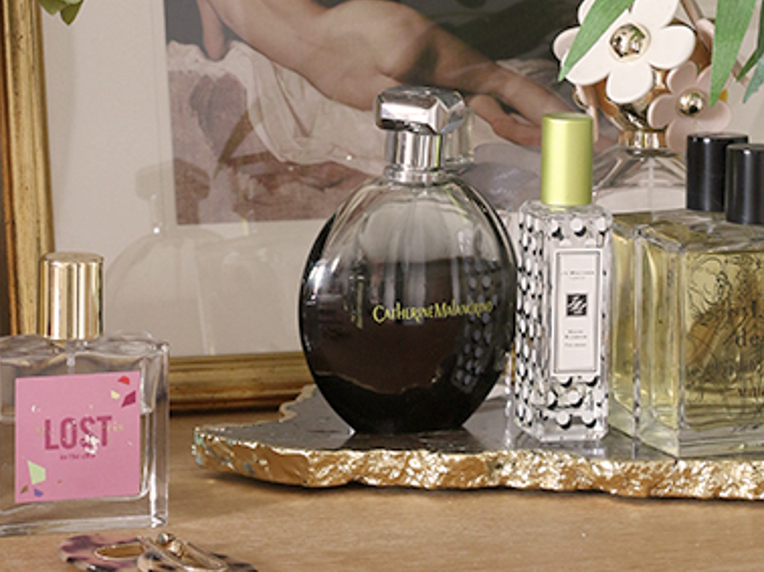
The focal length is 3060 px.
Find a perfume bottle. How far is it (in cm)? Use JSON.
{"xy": [409, 283], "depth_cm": 95.9}
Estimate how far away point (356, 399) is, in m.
0.97
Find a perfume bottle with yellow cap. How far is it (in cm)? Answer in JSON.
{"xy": [562, 296], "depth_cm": 96.6}
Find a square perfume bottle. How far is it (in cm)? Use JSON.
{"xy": [631, 263], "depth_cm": 97.5}
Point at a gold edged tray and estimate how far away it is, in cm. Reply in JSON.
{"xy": [516, 463], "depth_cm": 94.8}
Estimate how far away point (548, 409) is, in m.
0.97
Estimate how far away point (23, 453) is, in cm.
90.6
